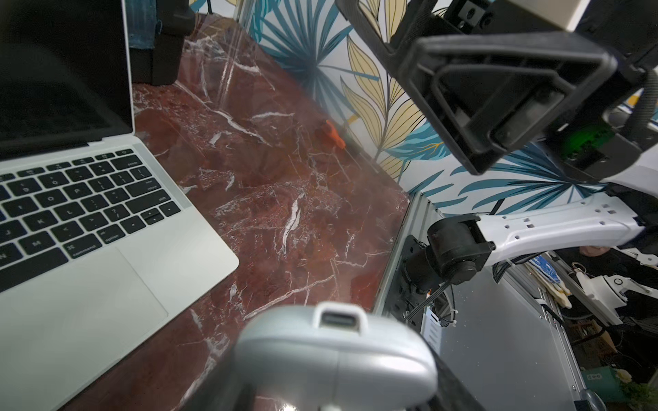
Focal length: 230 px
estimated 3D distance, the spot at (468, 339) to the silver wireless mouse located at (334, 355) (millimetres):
508
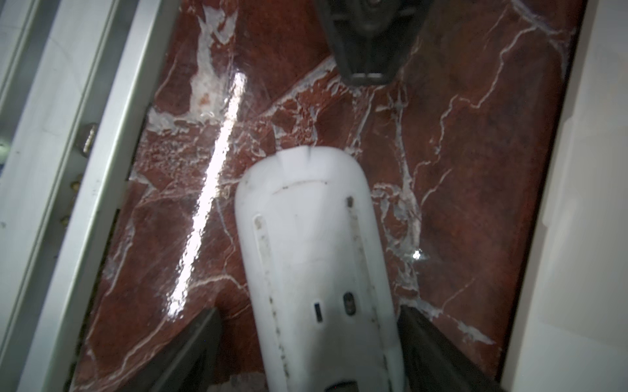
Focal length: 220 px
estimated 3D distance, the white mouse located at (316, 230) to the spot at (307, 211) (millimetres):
7
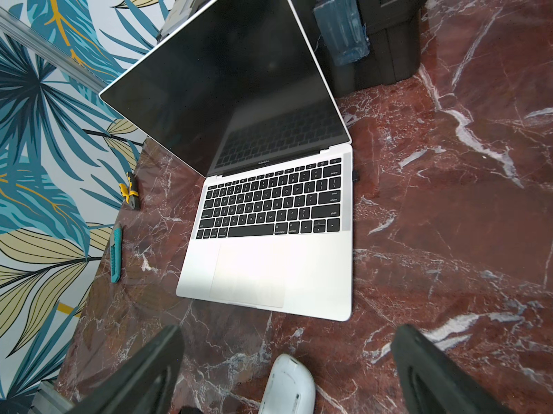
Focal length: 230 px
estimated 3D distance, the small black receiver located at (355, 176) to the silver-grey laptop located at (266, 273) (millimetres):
172
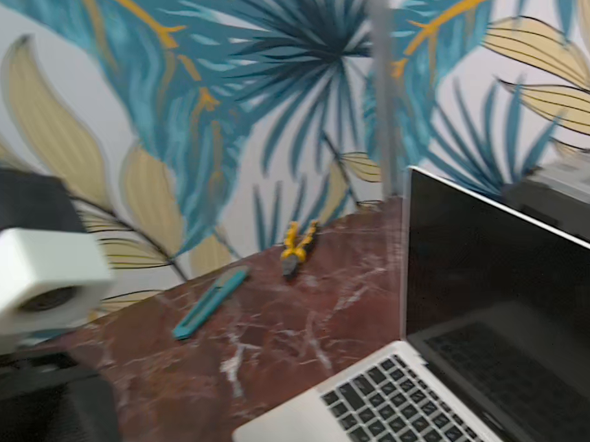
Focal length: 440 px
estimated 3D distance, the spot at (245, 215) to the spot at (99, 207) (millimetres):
220
